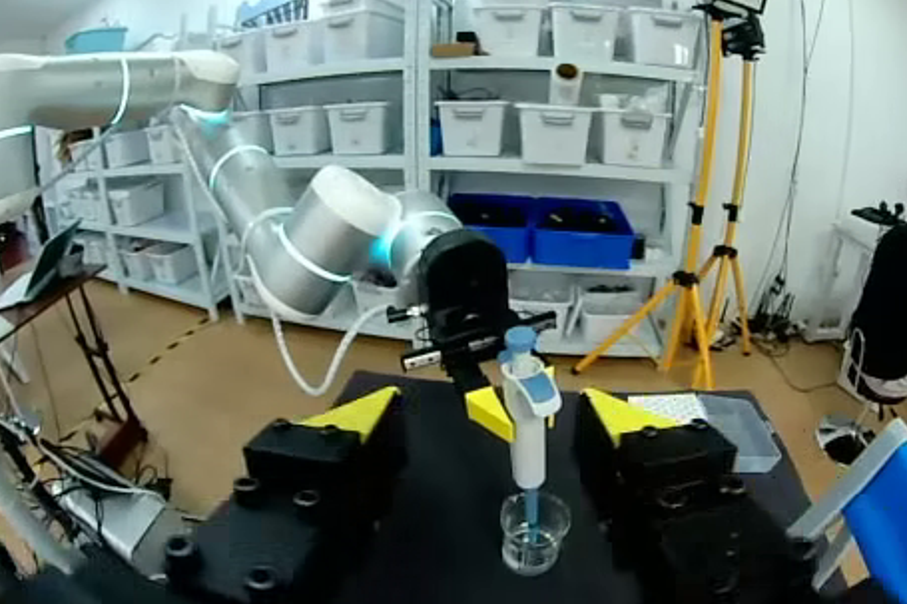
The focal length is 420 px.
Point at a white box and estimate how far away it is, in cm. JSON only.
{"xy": [469, 124], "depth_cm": 167.1}
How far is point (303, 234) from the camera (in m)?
0.403
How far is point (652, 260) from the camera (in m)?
1.786
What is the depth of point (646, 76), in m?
1.484
